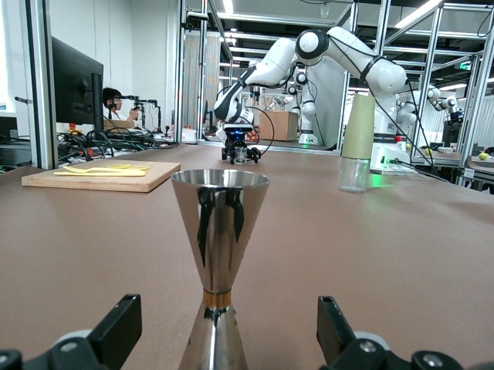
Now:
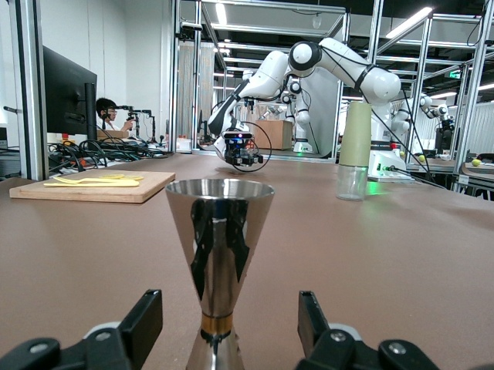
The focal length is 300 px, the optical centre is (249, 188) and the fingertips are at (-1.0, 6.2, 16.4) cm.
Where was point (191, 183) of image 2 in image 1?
[195, 173]
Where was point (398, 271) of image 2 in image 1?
[394, 261]
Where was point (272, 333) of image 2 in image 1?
[269, 313]
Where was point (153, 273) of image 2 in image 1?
[159, 258]
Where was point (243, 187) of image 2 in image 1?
[241, 177]
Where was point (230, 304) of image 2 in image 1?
[229, 282]
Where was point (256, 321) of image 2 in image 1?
[255, 302]
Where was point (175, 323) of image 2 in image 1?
[180, 302]
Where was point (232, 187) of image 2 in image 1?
[232, 177]
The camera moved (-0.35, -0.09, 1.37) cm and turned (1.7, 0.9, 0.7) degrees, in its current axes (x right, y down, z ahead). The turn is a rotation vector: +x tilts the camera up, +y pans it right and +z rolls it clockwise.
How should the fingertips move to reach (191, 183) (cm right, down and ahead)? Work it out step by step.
Match in image 1: (195, 173)
Lens distortion: small
With the camera's turn undone = (195, 173) rotated by (-1.7, -0.9, -0.7) degrees = (190, 183)
Parallax in x = 190 - 191 = -1 px, too small to triangulate
Depth ≈ 14.5 cm
Right of the camera = (x - centre x) · depth / focal length = (191 - 249) · 14.5 / 300 = -2.8 cm
Down from the camera = (y - centre y) · depth / focal length = (183 - 188) · 14.5 / 300 = -0.2 cm
Offset = (right, down, depth) - fingertips = (-2.8, -0.2, 14.5) - (-1.0, 6.2, 16.4) = (-1.8, -6.4, -1.9) cm
Between the fingers? no
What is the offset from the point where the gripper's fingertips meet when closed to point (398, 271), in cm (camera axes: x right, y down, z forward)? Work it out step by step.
Match in image 1: (394, 261)
Lens distortion: small
With the camera's turn undone = (394, 261) rotated by (-1.7, -0.9, -0.7) degrees = (390, 268)
Parallax in x = 390 - 398 = -8 px, too small to triangulate
Depth ≈ 32.9 cm
Right of the camera ≈ 16.5 cm
Down from the camera ≈ 9.3 cm
Offset = (right, down, depth) - fingertips = (16.5, 9.3, 32.9) - (-1.0, 6.2, 16.4) = (17.5, 3.1, 16.5) cm
Between the fingers? no
